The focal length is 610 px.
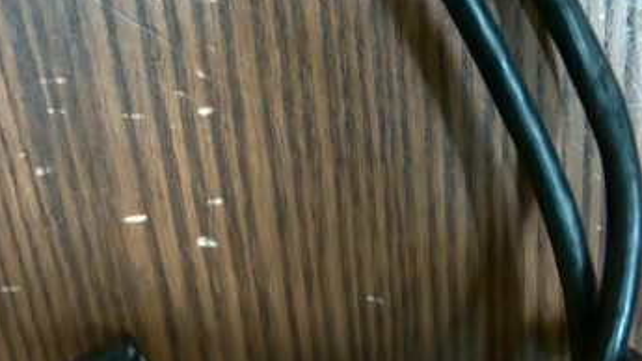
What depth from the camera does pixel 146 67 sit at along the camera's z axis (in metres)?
0.09

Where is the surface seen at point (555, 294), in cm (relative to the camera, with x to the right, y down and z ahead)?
(3.9, 1.9, 9.7)

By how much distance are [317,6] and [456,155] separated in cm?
3.0

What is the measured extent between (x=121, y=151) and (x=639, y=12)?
77 mm

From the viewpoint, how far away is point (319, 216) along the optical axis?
9.3cm

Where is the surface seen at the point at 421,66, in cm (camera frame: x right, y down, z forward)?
(1.4, -1.6, 8.5)

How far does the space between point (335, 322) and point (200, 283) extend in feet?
0.07

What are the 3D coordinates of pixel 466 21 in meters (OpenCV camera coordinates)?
(0.020, -0.021, 0.079)

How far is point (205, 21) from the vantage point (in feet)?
0.27

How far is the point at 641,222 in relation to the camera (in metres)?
0.09

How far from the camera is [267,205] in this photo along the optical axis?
9.3 cm

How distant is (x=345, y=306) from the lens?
0.10 meters

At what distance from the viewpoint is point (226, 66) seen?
8.5cm

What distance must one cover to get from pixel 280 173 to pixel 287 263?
0.01m

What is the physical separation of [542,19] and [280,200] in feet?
0.15

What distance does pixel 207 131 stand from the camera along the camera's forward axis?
0.291 feet

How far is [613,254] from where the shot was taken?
8.7 centimetres
